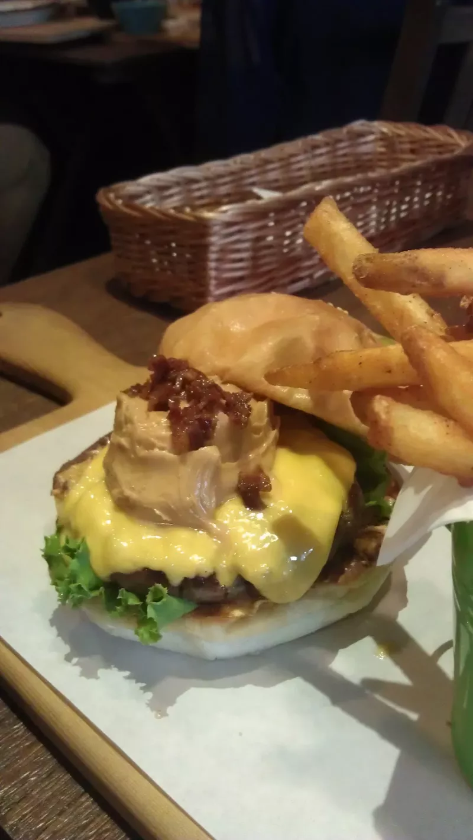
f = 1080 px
the burger real width: 104mm
length estimate for the beef patty: 112mm
the french fry at pixel (342,260) measured width: 13mm
